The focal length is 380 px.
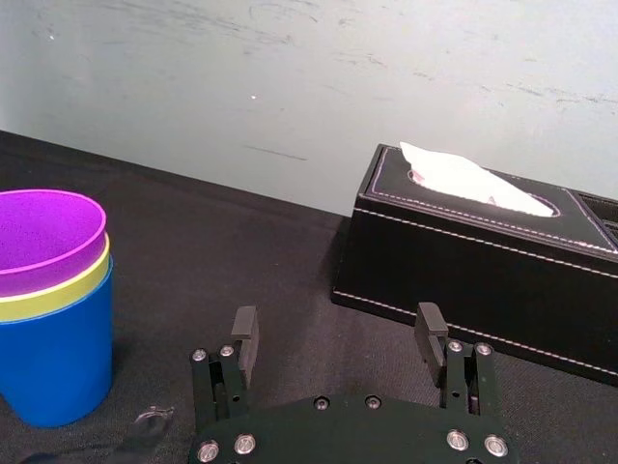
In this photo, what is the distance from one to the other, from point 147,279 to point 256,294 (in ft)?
0.27

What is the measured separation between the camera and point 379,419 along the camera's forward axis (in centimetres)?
11.6

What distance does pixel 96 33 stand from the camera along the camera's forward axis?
663 mm

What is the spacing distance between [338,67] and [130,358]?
1.697 feet

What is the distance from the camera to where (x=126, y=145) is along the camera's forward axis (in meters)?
0.76

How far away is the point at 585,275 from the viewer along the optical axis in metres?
0.24

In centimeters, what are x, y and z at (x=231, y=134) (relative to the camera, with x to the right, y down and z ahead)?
(-14.8, -18.8, 69.2)

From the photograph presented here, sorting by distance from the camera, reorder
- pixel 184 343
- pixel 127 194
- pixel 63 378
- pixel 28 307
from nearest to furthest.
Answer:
pixel 28 307 → pixel 63 378 → pixel 184 343 → pixel 127 194

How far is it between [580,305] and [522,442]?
0.10m

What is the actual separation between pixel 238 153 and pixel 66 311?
0.59 metres

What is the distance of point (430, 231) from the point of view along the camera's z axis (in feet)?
0.81

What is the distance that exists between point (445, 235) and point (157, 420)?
0.20 metres

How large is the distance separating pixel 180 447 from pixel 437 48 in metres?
0.57

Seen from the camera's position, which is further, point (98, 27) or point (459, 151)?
point (98, 27)

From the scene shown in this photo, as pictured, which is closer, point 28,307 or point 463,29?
point 28,307

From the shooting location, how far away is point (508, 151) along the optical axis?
58.8 cm

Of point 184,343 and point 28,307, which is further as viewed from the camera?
point 184,343

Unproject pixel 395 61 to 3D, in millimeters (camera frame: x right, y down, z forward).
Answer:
(123, -264, 566)

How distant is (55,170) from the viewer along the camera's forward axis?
411 mm

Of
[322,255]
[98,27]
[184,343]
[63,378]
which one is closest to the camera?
[63,378]

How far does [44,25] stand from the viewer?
680 millimetres

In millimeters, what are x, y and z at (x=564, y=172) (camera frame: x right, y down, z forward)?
(390, -102, 585)

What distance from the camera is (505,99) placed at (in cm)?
55.3
